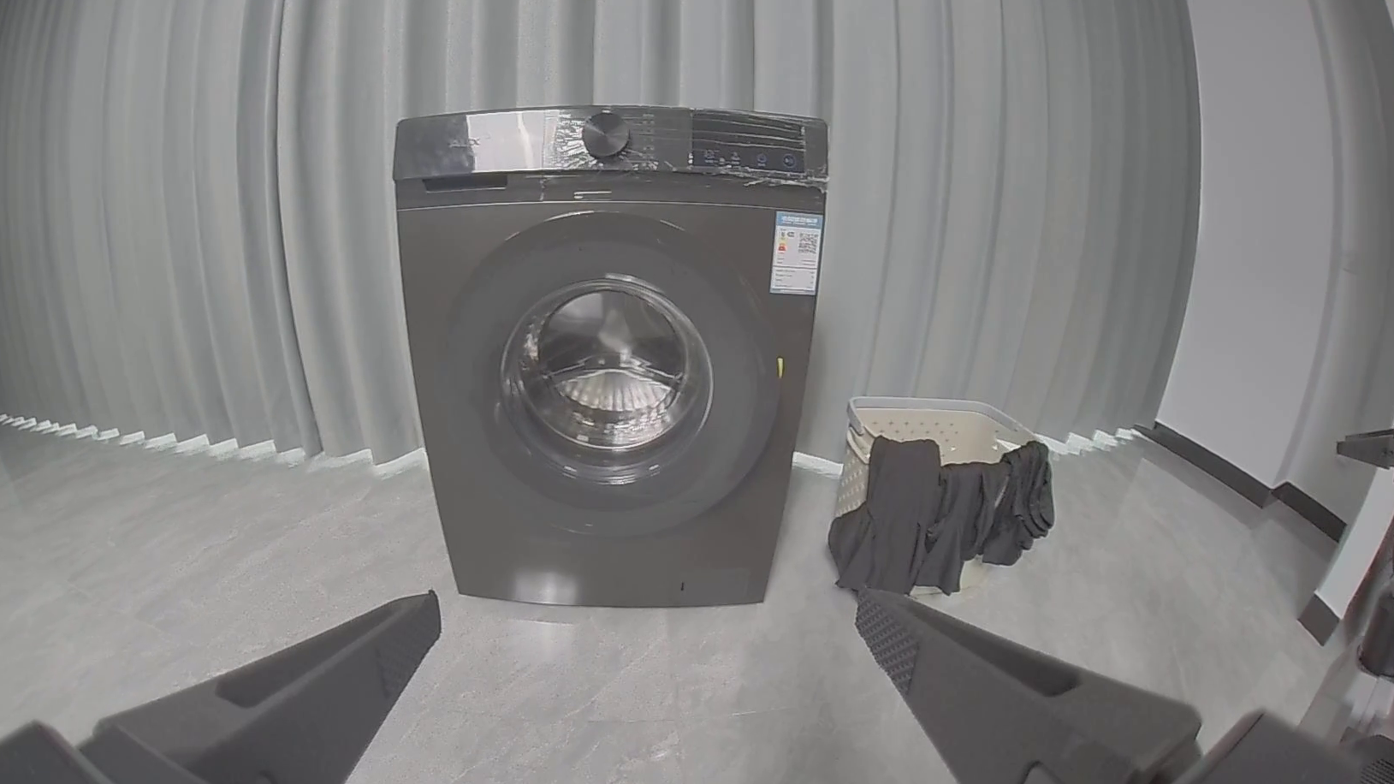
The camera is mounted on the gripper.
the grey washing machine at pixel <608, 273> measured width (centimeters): 58
